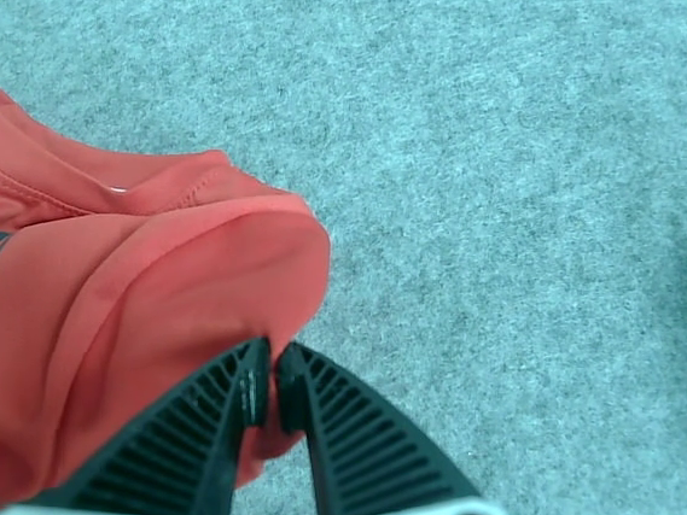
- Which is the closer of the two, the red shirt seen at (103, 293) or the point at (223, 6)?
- The red shirt seen at (103, 293).
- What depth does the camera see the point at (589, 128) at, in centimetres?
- 23.8 cm.
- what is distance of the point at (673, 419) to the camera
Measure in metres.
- 0.196 m.
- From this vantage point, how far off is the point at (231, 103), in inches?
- 10.1 in.
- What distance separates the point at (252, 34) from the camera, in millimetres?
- 269 mm.
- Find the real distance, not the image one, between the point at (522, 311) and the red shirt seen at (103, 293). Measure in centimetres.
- 14.9 cm.
